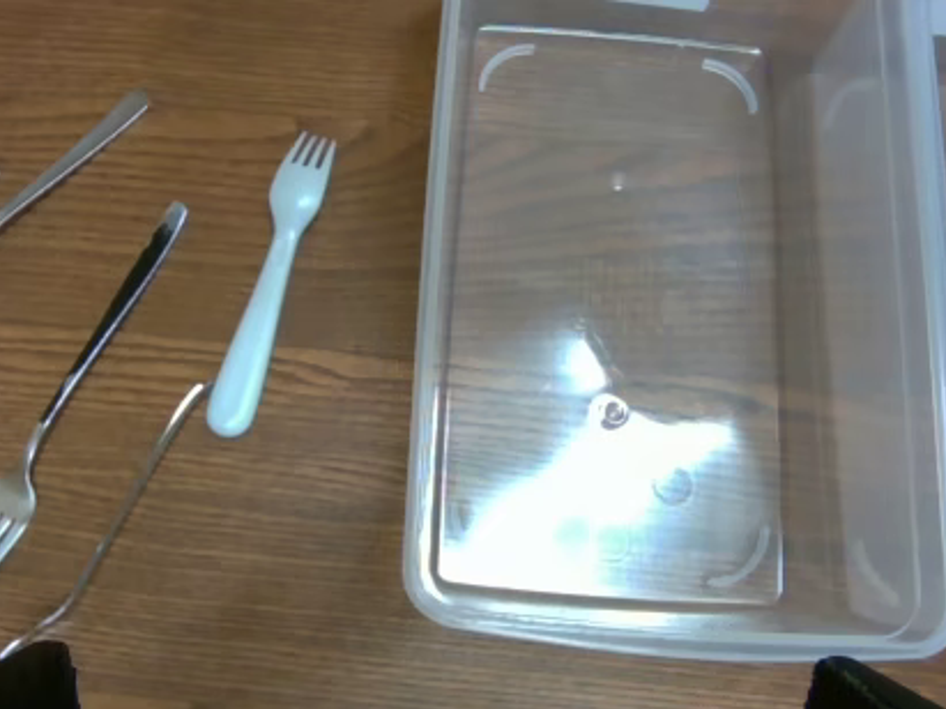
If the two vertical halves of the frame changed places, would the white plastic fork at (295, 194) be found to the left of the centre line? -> no
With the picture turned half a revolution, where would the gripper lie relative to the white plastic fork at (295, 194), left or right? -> left
